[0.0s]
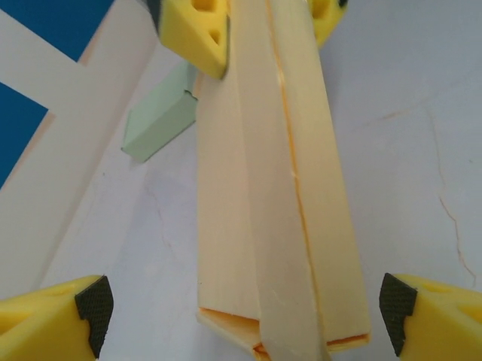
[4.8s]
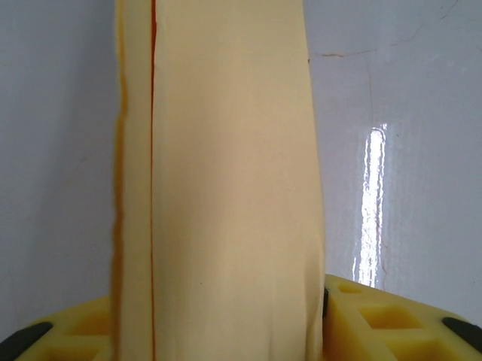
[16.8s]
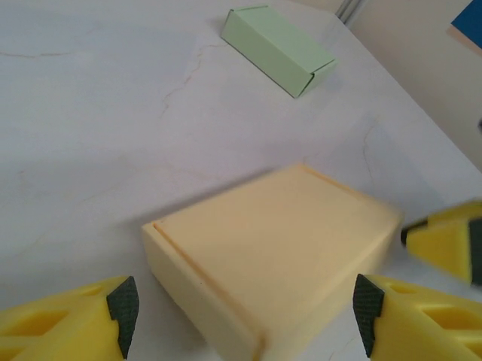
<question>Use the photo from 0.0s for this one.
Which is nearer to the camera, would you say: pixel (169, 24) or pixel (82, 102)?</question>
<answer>pixel (169, 24)</answer>
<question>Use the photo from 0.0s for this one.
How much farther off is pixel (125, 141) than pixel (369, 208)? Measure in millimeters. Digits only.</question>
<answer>259</answer>
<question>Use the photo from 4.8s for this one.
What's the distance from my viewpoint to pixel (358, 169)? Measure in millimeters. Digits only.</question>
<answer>177</answer>
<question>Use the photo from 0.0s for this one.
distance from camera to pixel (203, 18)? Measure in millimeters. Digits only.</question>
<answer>125</answer>
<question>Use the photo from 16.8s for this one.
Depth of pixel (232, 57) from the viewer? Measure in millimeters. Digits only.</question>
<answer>416</answer>
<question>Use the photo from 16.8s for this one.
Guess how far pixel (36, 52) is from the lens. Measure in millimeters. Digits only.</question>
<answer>275</answer>
